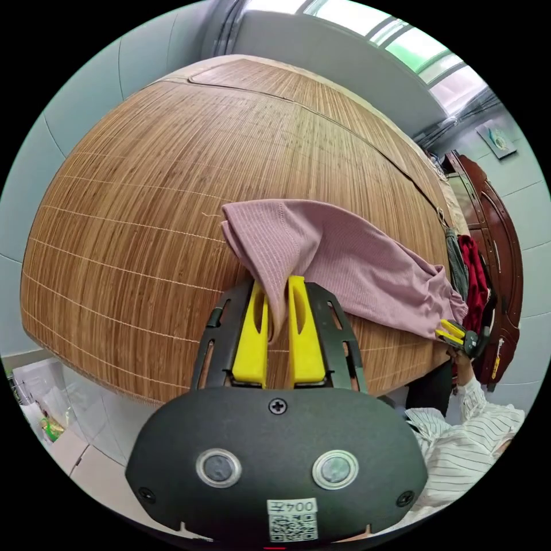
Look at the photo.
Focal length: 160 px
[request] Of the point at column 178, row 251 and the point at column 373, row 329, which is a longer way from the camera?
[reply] The point at column 373, row 329.
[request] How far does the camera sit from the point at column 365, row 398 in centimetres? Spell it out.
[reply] Five centimetres.
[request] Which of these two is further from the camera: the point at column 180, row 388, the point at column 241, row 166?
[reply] The point at column 241, row 166.
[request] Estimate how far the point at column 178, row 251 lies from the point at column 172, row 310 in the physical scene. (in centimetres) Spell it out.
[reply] Eight centimetres.
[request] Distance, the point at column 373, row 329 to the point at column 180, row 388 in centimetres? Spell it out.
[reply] Thirty-six centimetres.
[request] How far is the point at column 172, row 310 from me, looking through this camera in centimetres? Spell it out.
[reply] Nineteen centimetres.
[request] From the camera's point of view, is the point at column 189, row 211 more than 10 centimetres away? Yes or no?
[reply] Yes.
